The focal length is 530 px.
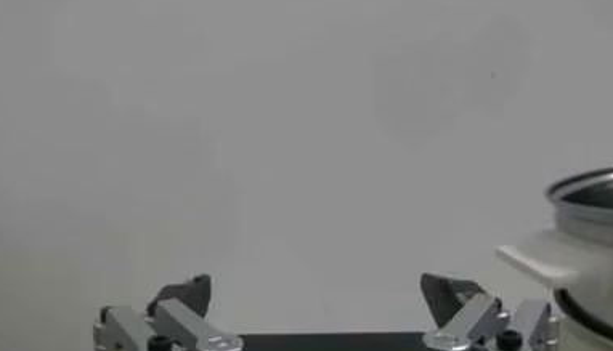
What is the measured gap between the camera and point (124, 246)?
2.182 ft

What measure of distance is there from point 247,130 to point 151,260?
20.6 centimetres

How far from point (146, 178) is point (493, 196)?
0.428 meters

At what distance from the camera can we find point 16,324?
2.224 feet

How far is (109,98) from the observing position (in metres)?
0.649

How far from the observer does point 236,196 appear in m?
0.656

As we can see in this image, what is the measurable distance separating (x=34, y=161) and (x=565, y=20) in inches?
26.63

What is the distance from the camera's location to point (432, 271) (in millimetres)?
657

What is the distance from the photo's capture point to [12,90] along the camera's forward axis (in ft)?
2.139

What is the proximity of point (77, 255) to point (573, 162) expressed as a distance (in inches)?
24.67

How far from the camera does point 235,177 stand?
25.73 inches

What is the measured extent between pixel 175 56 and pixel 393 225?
339 millimetres

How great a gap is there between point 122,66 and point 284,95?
0.674 ft

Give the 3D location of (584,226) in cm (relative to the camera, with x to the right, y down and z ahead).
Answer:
(16.4, 3.0, 31.6)

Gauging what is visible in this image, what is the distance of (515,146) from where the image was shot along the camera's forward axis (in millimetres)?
642

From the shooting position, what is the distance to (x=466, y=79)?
2.087ft

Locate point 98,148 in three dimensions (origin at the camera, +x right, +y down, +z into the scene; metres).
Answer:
(-0.262, -0.034, 0.655)

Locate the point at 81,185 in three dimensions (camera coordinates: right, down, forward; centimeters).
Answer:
(-28.7, 1.2, 66.0)
